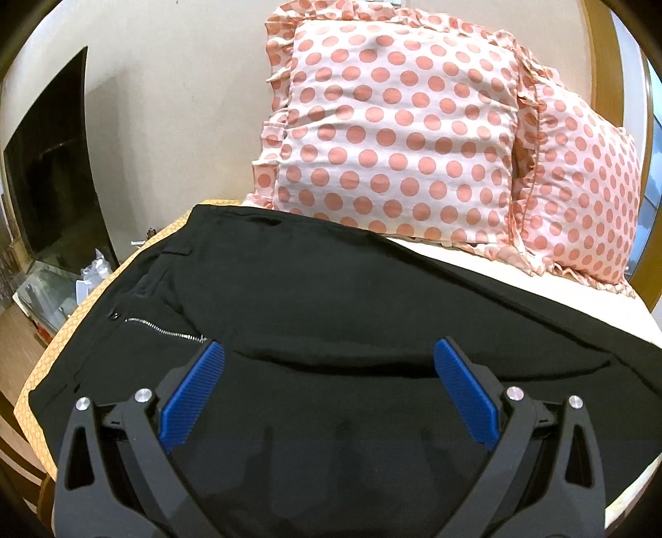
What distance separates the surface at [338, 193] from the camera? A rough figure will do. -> 37 cm
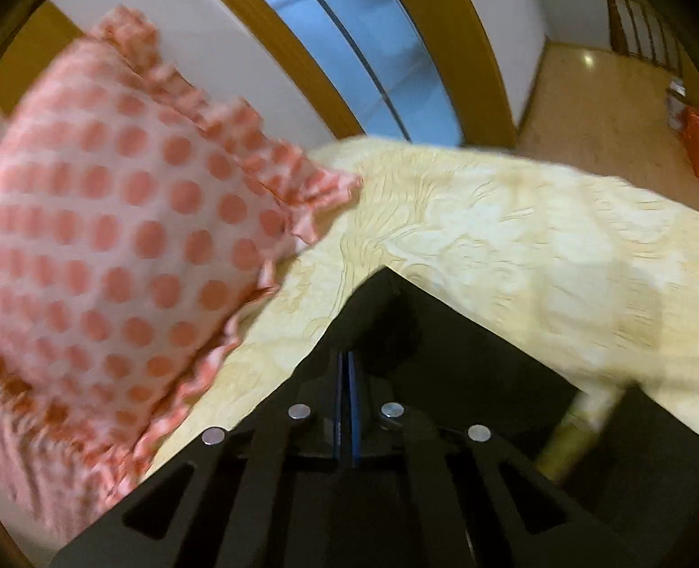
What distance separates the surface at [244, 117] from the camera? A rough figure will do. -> 25 cm
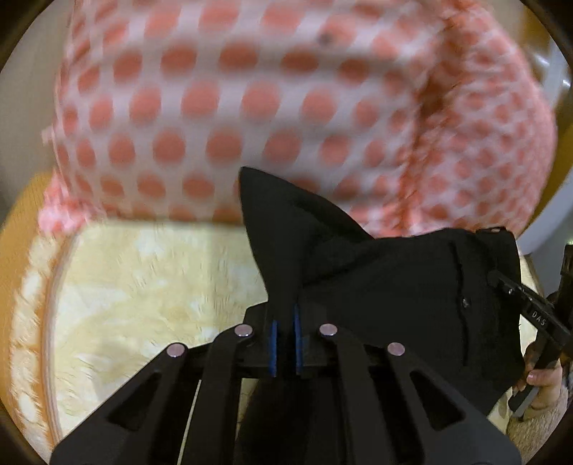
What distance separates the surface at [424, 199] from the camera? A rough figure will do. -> 26 cm
